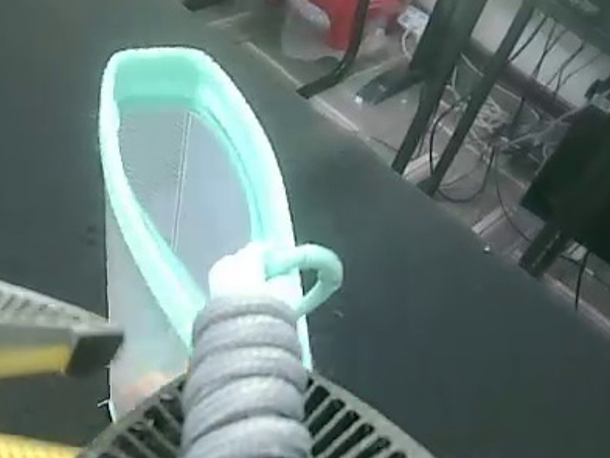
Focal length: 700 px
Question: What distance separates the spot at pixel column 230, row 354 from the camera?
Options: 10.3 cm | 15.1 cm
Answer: 10.3 cm

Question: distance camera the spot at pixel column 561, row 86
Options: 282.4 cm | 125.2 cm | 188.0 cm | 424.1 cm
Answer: 188.0 cm

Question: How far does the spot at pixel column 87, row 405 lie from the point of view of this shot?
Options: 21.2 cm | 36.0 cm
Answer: 36.0 cm

